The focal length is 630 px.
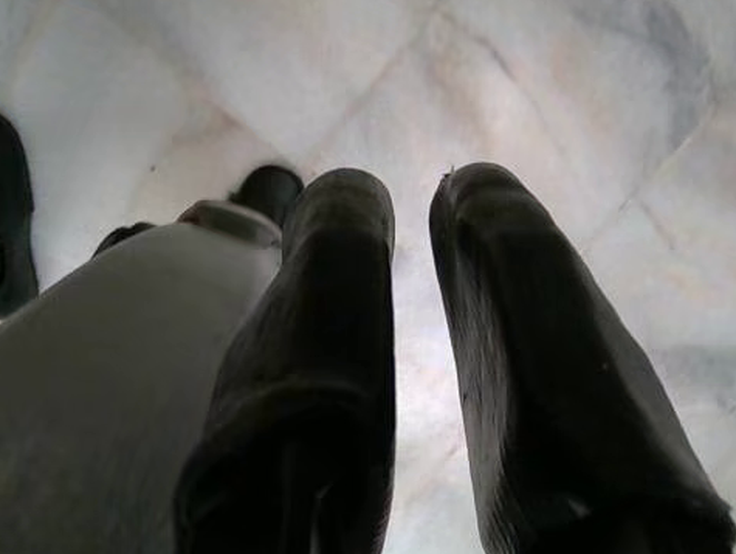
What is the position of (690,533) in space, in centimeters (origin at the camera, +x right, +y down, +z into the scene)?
(3.5, 2.8, 6.6)

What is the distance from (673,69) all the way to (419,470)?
493 mm

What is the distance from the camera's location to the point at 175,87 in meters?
0.582

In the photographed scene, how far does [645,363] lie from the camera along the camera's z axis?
2.95 inches

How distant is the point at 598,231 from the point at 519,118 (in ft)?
0.481

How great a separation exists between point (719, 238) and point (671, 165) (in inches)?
3.94

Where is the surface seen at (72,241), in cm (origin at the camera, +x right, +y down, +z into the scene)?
(-28.2, -3.4, 61.0)

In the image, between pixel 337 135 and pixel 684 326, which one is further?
pixel 684 326

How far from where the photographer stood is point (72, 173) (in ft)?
1.956

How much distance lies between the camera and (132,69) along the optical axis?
22.71 inches

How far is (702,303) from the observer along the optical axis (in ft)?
2.207

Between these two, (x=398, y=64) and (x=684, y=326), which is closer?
(x=398, y=64)

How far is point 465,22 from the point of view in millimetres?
586

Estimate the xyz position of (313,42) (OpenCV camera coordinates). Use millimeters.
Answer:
(-50, -217, 580)

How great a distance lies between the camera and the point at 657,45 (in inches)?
23.69

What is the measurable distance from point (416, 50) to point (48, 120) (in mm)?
345

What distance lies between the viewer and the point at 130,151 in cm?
59.3

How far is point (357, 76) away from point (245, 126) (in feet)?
0.377

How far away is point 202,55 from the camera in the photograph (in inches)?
22.73

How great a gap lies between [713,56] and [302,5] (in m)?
0.408
